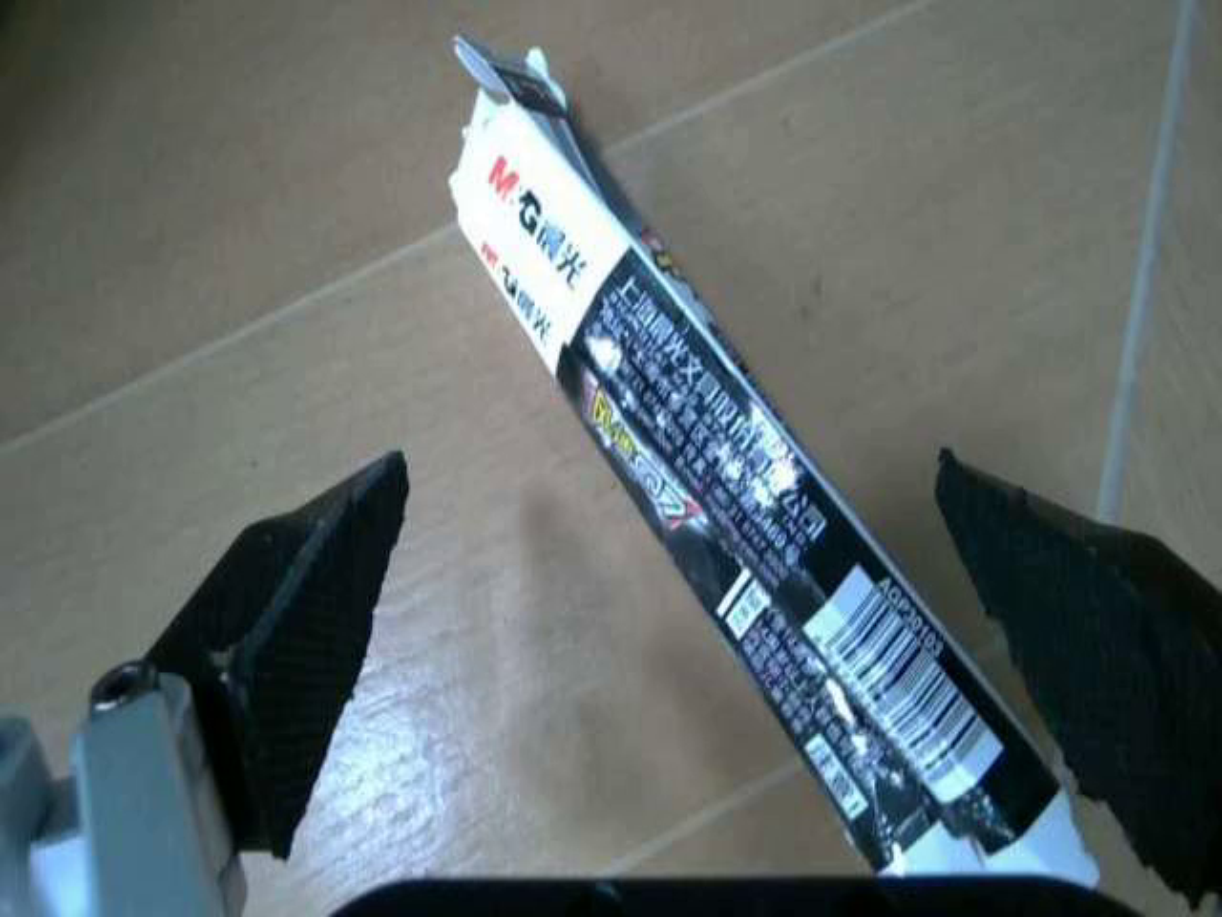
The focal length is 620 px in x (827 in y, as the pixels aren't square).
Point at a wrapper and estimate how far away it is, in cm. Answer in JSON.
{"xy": [764, 516], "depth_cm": 12.6}
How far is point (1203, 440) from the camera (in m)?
0.17
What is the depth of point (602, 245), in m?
0.13
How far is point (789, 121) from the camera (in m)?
0.19
